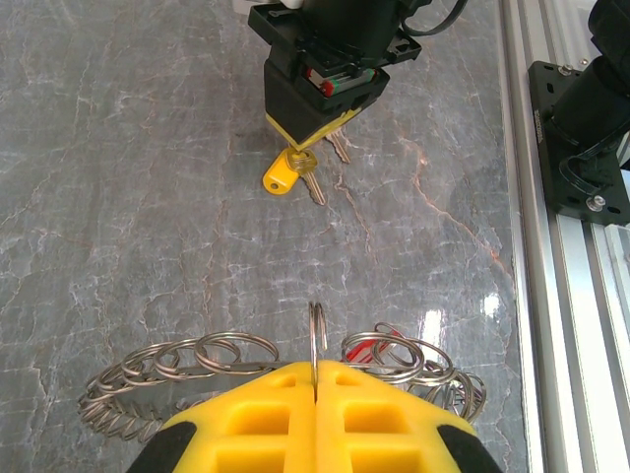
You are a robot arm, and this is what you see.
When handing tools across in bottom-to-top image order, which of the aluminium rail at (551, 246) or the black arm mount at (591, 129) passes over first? the aluminium rail
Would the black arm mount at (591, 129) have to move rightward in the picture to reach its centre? no
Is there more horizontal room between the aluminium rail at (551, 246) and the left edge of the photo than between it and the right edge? yes
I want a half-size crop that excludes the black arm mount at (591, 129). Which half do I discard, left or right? right
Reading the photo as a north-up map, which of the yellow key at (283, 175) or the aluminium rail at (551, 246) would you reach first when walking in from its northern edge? the yellow key
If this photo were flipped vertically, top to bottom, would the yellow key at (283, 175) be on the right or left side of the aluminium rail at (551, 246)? left
